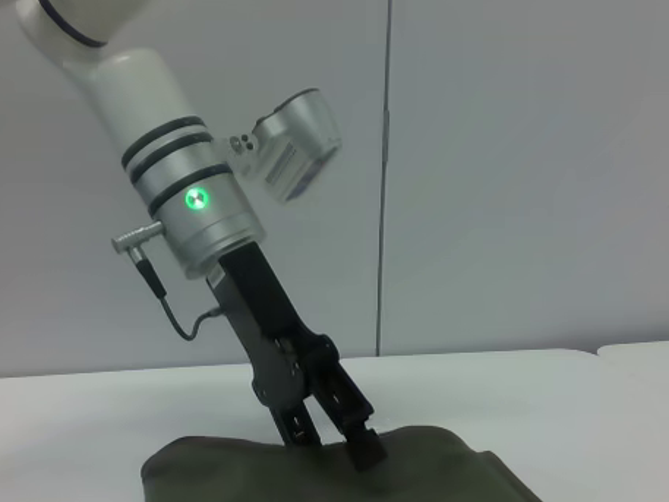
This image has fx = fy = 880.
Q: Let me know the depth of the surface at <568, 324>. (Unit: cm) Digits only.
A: 89.9
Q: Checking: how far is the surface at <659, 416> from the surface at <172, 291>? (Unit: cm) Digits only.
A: 41.7
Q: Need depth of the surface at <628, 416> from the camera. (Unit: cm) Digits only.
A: 70.5
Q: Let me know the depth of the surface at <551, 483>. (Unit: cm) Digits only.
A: 58.0
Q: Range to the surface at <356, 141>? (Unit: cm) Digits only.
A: 80.1
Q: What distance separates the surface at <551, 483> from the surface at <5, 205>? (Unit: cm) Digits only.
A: 47.8
